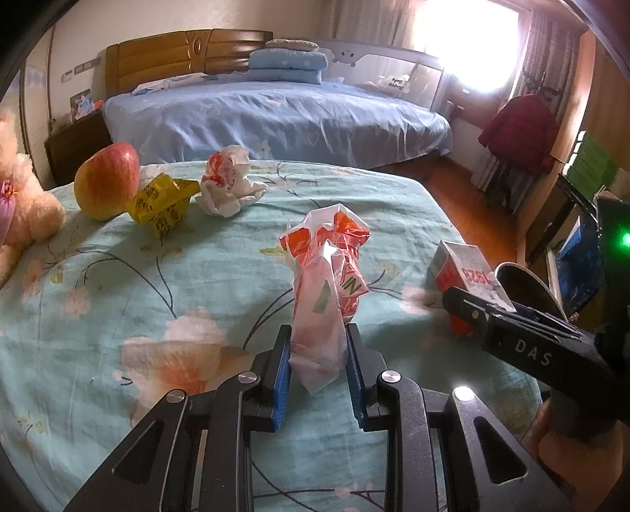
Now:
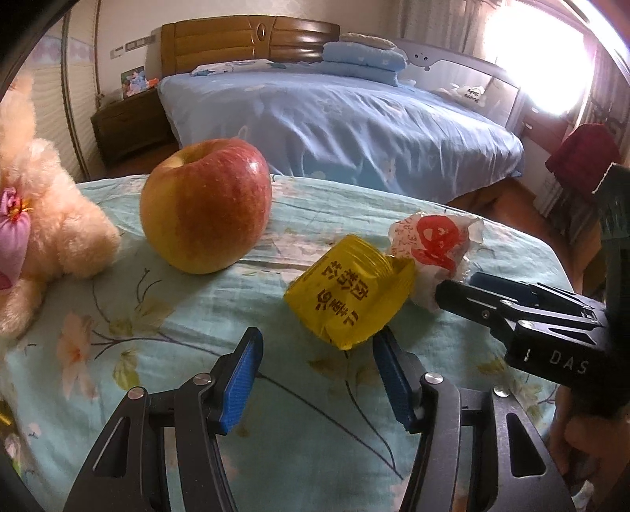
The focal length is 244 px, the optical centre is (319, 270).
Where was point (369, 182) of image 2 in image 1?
hidden
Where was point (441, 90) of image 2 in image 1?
[367, 83]
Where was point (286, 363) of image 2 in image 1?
[130, 251]
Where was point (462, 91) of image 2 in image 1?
[387, 81]
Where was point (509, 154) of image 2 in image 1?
[426, 130]
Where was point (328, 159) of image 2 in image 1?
[202, 148]
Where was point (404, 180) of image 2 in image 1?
[280, 156]
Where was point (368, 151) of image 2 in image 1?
[239, 138]
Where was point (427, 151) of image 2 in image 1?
[305, 130]
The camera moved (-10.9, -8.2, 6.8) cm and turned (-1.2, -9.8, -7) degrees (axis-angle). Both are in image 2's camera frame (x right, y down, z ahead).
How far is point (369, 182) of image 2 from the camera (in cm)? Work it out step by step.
Match in image 1: hidden, so can't triangulate
Depth by eye ≈ 29.7 cm
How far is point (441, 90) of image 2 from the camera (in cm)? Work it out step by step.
Match in image 1: (367, 83)
Lens distortion: too large to triangulate
Depth by eye ≈ 121.4 cm
